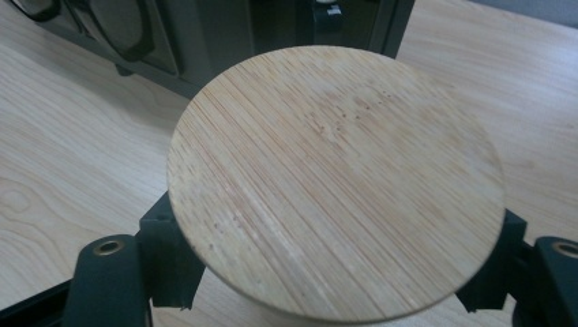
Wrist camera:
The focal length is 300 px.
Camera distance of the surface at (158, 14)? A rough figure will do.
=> 18 cm
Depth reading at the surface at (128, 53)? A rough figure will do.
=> 22 cm
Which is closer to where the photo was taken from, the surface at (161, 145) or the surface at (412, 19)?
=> the surface at (161, 145)
